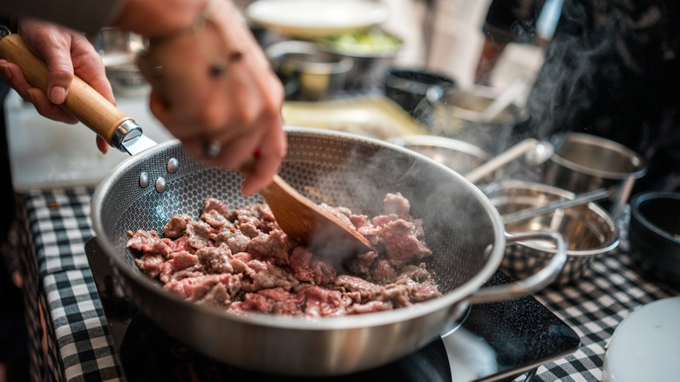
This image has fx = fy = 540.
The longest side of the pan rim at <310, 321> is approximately 10.4 inches.
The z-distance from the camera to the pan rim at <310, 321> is 13.6 inches.
